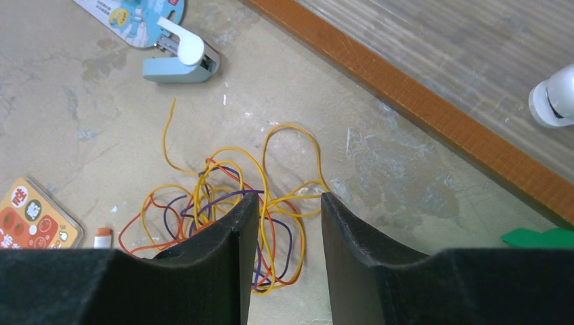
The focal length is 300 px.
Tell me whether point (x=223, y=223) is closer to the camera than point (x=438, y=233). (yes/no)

Yes.

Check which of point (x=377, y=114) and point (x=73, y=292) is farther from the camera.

Point (x=377, y=114).

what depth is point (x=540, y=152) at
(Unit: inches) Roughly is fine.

8 in.

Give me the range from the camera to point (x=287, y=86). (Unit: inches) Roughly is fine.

10 in.

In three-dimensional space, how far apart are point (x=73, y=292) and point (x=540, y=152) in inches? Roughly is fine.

10 in.

